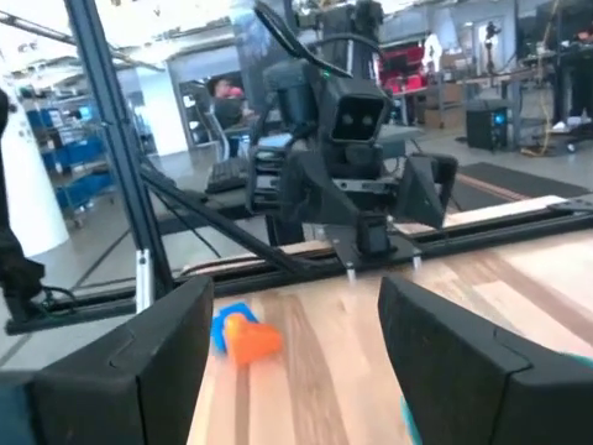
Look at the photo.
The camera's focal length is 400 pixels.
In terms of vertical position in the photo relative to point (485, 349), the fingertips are further up.
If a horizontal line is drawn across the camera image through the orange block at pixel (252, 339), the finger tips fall above it.
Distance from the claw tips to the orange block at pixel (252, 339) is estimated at 0.405 m.
